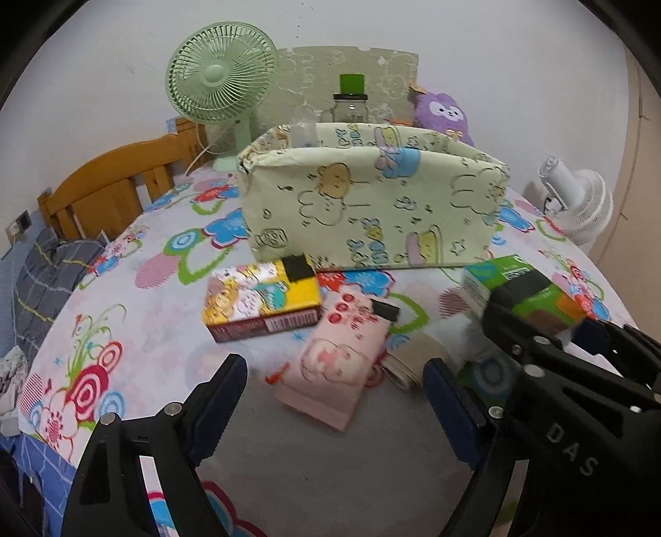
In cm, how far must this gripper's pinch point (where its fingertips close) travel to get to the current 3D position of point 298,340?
3.2

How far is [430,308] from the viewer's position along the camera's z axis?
17.2 centimetres

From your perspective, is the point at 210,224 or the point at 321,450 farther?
the point at 210,224

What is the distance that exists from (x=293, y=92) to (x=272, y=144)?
1.476 ft

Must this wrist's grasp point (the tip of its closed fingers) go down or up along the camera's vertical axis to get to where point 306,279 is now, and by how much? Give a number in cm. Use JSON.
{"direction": "up", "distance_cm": 4.1}

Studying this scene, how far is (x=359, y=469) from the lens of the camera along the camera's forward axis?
0.098m

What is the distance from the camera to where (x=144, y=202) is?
2.050ft

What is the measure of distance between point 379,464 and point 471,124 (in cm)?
78.3

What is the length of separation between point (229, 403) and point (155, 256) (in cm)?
22.7

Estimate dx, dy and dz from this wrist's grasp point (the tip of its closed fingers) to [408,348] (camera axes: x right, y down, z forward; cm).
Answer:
(4.3, 0.0, 0.9)

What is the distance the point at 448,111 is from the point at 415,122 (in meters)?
0.089

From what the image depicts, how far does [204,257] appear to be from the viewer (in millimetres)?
225

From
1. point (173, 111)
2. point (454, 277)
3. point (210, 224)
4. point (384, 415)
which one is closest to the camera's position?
point (384, 415)

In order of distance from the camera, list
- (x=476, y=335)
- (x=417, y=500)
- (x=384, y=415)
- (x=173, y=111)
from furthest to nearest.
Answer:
(x=173, y=111) → (x=476, y=335) → (x=384, y=415) → (x=417, y=500)

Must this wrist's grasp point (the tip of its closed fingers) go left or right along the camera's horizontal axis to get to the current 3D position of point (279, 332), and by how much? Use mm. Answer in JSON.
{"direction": "left", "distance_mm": 34}

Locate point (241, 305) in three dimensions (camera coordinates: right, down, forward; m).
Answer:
(-0.054, 0.010, 0.144)

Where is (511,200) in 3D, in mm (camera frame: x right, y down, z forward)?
(313, -156, 347)

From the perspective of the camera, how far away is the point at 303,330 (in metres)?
0.161

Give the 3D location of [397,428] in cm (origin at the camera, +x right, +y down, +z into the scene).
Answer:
(3.3, 7.1, 11.3)

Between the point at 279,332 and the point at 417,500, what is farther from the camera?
the point at 279,332

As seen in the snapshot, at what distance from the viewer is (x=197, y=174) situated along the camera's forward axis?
45.7cm

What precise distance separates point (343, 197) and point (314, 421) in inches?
5.16

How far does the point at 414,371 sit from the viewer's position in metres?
0.128

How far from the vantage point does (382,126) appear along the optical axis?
24.3 centimetres

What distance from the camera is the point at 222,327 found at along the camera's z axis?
14.0 cm

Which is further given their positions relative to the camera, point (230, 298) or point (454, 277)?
point (454, 277)

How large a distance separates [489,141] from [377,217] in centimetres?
69.9
